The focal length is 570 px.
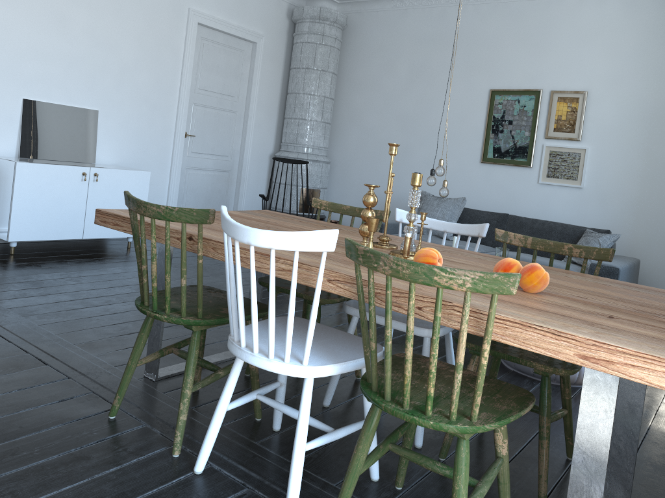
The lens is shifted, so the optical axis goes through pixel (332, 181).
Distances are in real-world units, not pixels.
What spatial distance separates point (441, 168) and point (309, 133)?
307 cm

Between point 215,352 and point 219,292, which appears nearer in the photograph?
point 219,292

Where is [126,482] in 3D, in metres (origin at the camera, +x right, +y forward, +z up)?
(-0.61, 1.70, -0.90)

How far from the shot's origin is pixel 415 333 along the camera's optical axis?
2.16 metres

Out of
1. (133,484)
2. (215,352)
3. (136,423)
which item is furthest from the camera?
(215,352)

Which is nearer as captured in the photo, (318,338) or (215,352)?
(318,338)

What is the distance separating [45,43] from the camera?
4.95 meters

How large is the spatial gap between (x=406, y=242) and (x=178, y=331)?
178cm

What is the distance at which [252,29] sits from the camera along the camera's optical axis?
688 cm

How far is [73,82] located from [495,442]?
4.84 m

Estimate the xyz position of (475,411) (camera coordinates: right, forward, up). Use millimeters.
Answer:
(338, 1358, -548)

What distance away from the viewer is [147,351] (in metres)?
2.48

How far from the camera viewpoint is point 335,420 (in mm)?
2275

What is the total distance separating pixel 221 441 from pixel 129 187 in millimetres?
3568

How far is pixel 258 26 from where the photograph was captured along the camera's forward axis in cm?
695

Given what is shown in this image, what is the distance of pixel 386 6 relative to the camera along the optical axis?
7123 mm

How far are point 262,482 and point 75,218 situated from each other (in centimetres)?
361

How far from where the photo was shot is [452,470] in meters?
1.54

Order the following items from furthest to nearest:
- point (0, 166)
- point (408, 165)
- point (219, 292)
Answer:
point (408, 165) → point (0, 166) → point (219, 292)

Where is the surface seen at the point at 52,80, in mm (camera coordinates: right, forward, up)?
(-2469, 5038, 884)

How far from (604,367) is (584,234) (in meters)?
4.37

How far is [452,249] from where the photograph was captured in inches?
94.7
